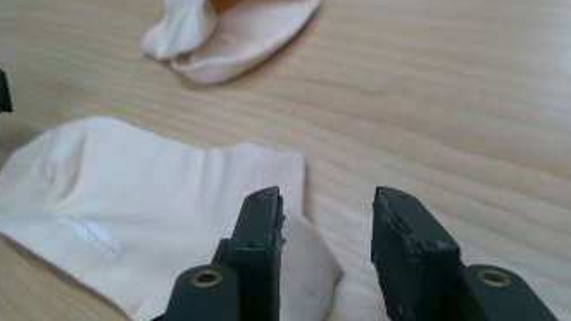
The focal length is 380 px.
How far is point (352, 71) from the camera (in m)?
0.183
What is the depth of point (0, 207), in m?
0.194
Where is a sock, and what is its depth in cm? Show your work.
Location: (140, 206)
Opposite edges: (121, 308), (226, 147)
Size in pixels = √((226 − 121)² + (308 − 147)²) = 192 px
Actual size ≈ 8.1 cm
Distance = focal length × actual size / size in pixels = 380 × 8.1 / 192 = 16.0 cm
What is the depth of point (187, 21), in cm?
21.0
